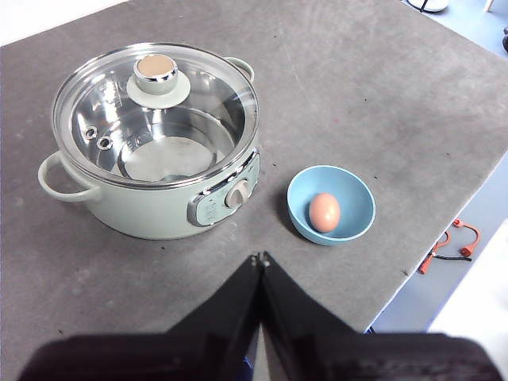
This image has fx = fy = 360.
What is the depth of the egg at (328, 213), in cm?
48.8
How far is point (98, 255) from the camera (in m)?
0.472
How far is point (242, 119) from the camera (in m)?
0.475
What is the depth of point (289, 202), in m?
0.482
